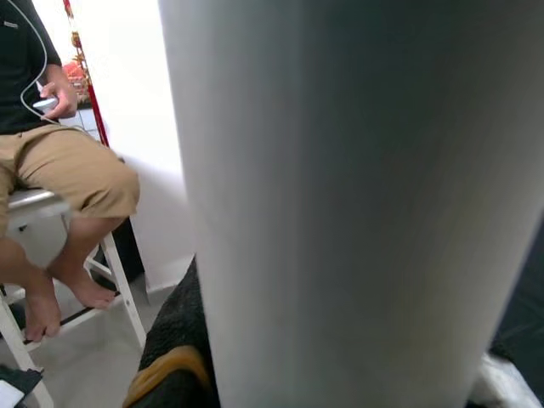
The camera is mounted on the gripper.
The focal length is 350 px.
Operator: please estimate depth for the spot at pixel <502, 26>
In centimeters, please.
Robot: Estimated at 3.9 cm.
Operator: Compute the depth of the spot at pixel <353, 296> in camera coordinates. In centimeters, please.
Robot: I'd estimate 5.4 cm.
Operator: Which is farther from the spot the photo was taken from, the spot at pixel <357, 179> or the spot at pixel <16, 161>?
Robot: The spot at pixel <16, 161> is further.
Operator: In the actual world, the spot at pixel <357, 179> is how far from the spot at pixel <353, 296>, in centimeters?
Robot: I'd say 1.9 cm.
Operator: Looking at this photo, is the spot at pixel <357, 228> or the spot at pixel <22, 200> farther from where the picture was taken?
Robot: It's the spot at pixel <22, 200>.
Operator: What distance separates the spot at pixel <149, 343> from the camera, in centimeters?
Robot: Roughly 6.6 cm.
